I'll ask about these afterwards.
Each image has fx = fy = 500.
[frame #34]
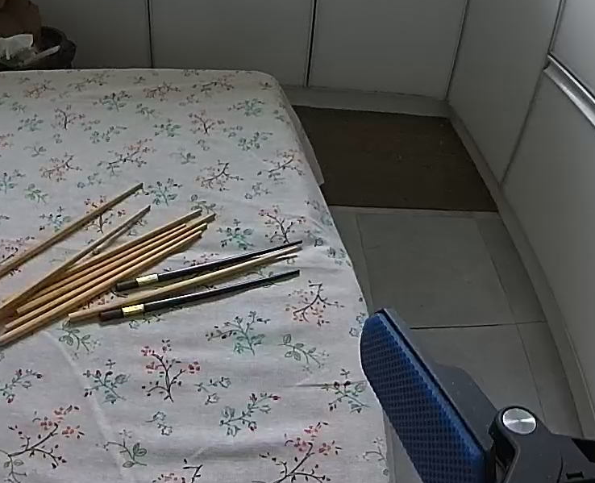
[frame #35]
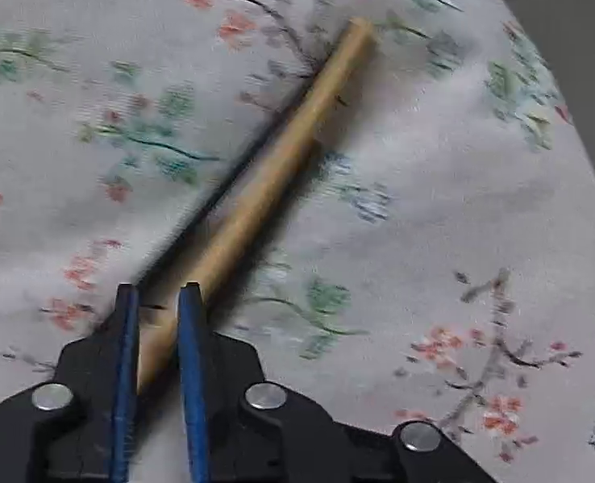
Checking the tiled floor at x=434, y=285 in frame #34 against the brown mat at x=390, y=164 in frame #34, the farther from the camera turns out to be the brown mat.
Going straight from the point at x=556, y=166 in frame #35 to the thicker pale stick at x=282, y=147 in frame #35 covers 79 millimeters.
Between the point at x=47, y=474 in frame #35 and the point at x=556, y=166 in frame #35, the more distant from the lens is the point at x=556, y=166 in frame #35.
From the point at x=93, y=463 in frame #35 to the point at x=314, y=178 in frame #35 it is 91 millimeters.
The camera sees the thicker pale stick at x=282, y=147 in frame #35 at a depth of 130 millimeters.
